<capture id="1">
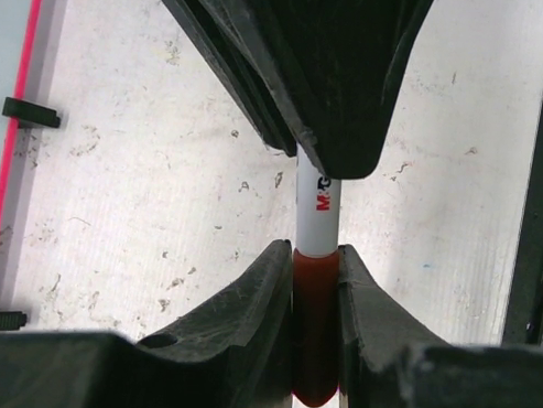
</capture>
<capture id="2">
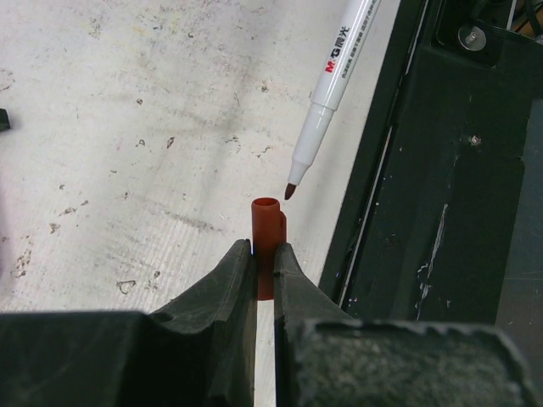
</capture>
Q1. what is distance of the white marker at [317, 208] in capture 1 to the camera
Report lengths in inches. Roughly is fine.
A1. 4 in

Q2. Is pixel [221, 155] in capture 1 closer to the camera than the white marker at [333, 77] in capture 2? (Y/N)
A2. N

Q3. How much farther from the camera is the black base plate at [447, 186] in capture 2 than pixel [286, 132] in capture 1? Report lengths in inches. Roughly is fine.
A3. 9 in

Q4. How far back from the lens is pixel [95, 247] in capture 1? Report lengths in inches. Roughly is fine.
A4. 14 in

